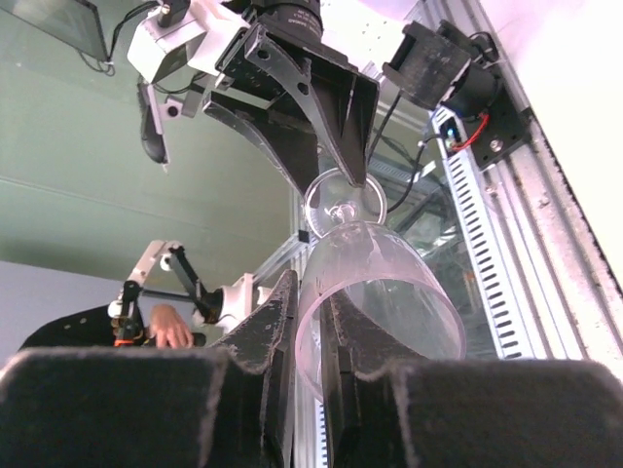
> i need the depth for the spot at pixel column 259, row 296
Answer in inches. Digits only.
38.0
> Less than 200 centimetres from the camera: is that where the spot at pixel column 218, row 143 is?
yes
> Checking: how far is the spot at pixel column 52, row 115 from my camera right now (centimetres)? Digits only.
131.3
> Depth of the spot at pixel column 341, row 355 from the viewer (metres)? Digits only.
0.072
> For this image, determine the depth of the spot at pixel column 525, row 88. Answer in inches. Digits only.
18.0
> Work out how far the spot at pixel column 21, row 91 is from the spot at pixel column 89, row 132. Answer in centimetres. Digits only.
22.1
